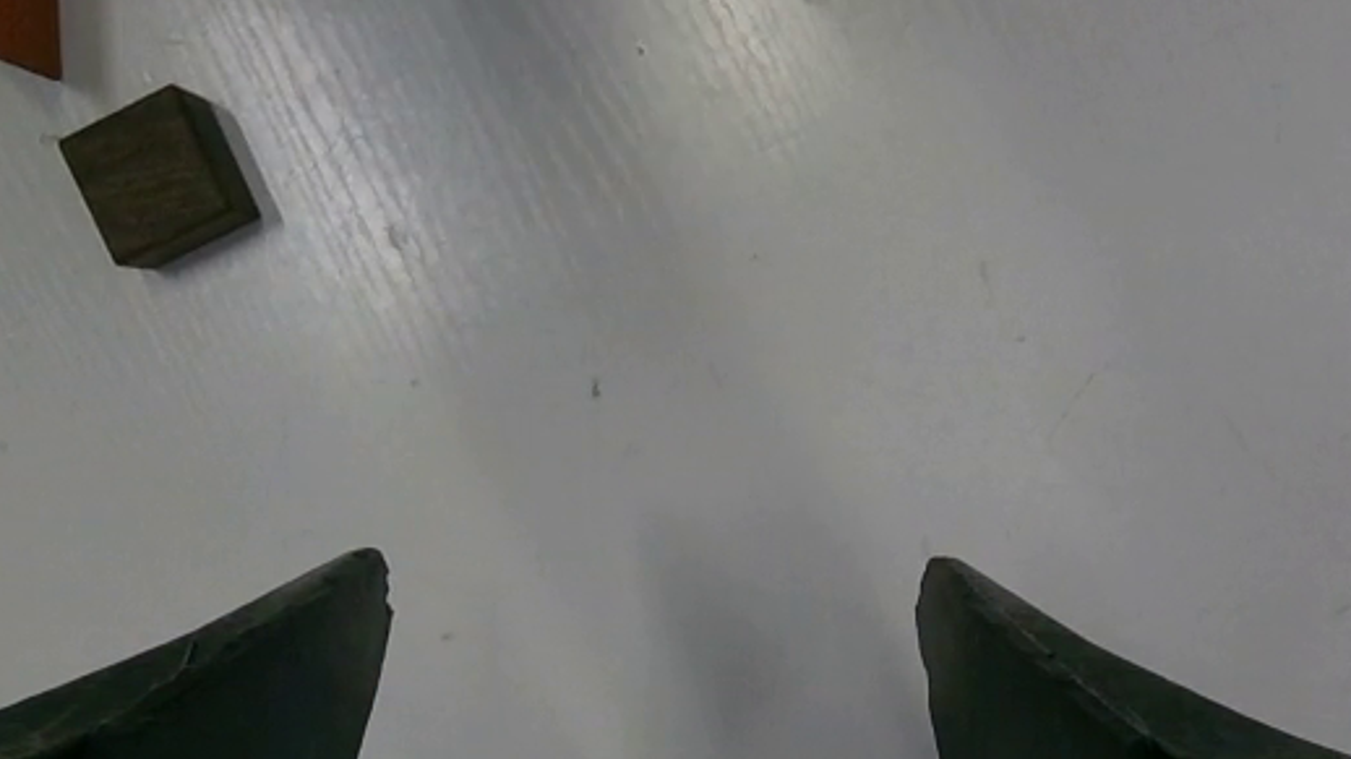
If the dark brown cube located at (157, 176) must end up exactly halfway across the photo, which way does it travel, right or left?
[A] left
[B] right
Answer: [B] right
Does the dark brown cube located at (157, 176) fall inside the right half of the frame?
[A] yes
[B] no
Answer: [B] no
